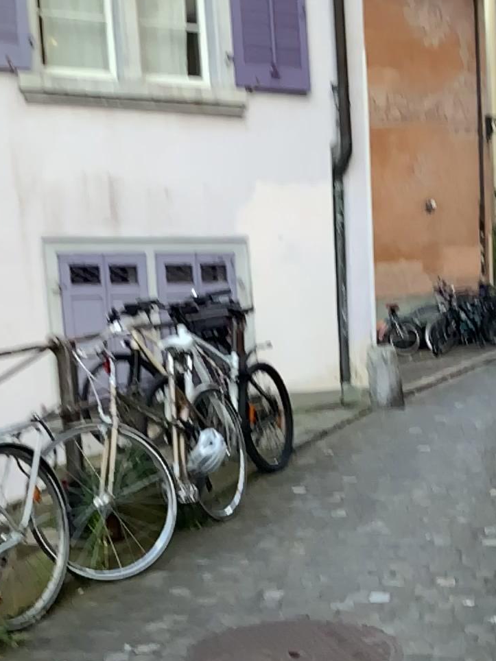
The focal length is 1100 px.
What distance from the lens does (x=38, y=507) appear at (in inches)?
166

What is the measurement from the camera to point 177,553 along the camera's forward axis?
4.84 m

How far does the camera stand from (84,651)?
146 inches

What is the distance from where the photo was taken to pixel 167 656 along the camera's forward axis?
364 centimetres

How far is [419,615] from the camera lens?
387cm

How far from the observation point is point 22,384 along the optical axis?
4275 millimetres
